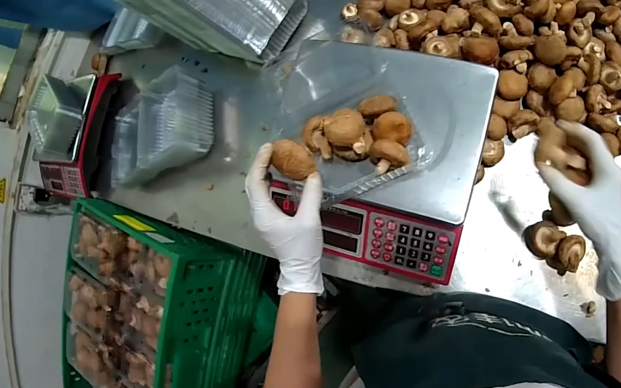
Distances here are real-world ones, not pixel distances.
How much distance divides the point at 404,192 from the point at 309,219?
0.486 feet

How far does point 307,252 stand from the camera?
37.0cm

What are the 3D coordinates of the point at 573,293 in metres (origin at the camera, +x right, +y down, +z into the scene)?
(0.388, 0.144, 0.434)

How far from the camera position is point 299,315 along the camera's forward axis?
380 millimetres

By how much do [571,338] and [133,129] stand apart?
90.2 cm

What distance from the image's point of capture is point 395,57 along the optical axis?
0.488 meters

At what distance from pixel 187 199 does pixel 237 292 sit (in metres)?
0.244

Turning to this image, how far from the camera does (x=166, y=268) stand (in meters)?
0.699

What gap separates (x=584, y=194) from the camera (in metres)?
0.267

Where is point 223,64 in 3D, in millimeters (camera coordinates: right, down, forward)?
(-193, -274, 736)

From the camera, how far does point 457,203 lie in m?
0.421

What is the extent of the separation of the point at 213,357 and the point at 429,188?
634 mm

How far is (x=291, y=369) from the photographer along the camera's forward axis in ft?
1.240

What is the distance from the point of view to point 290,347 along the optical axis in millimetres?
381

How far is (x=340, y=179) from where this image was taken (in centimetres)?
47.7

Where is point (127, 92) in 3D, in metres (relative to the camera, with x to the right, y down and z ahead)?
(-0.478, -0.264, 0.841)
